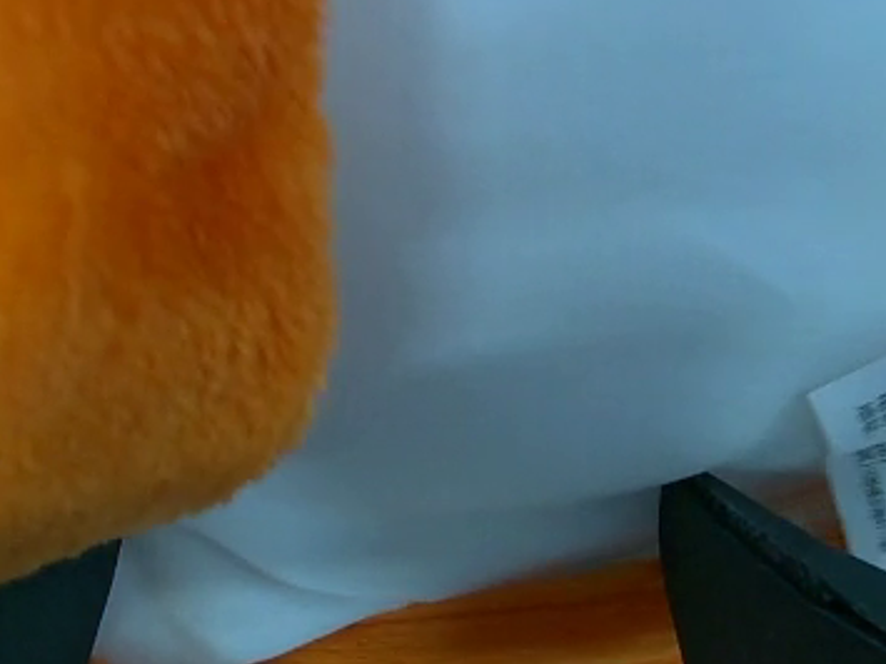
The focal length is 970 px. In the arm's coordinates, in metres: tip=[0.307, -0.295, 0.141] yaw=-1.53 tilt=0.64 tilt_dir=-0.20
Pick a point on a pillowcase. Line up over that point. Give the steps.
Pillowcase: at (627, 185)
Where the gripper would land: (385, 476)
Gap right in the picture: about 0.022 m
Gap up in the picture: about 0.046 m
Picture right, in the arm's axes = (cos(yaw), sin(yaw)) = (cos(-1.53), sin(-1.53)) = (0.041, -0.999)
Picture up, in the arm's axes = (-sin(yaw), cos(yaw)) = (0.999, 0.041)
Move = gap right * picture right + gap up * picture up = 0.022 * (0.041, -0.999) + 0.046 * (0.999, 0.041) = (0.047, -0.020) m
New position = tip + move = (0.307, -0.295) + (0.047, -0.020) = (0.354, -0.315) m
Distance to move = sqrt(0.047^2 + (-0.020)^2) = 0.051 m
Already lined up (within 0.02 m)? 0.051 >= 0.02, so no
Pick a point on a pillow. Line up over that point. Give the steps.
Pillow: at (702, 133)
Where the gripper would land: (385, 476)
Gap right in the picture: about 0.029 m
Gap up in the picture: about 0.053 m
Picture right, in the arm's axes = (cos(yaw), sin(yaw)) = (cos(-1.53), sin(-1.53)) = (0.041, -0.999)
Picture up, in the arm's axes = (-sin(yaw), cos(yaw)) = (0.999, 0.041)
Move = gap right * picture right + gap up * picture up = 0.029 * (0.041, -0.999) + 0.053 * (0.999, 0.041) = (0.054, -0.027) m
New position = tip + move = (0.307, -0.295) + (0.054, -0.027) = (0.361, -0.322) m
Distance to move = sqrt(0.054^2 + (-0.027)^2) = 0.060 m
Already lined up (within 0.02 m)? 0.060 >= 0.02, so no
